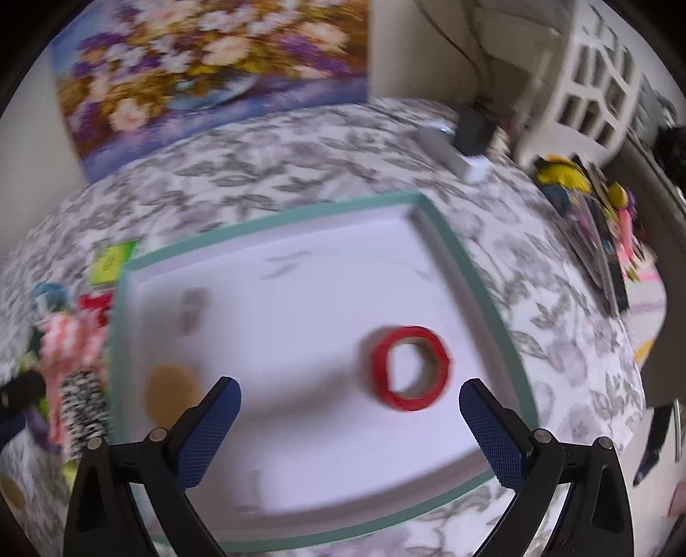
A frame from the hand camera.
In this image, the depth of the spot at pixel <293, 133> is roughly 32.5 cm.
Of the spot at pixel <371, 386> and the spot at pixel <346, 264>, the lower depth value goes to the spot at pixel <371, 386>.
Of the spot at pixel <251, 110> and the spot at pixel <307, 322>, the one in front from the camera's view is the spot at pixel <307, 322>.
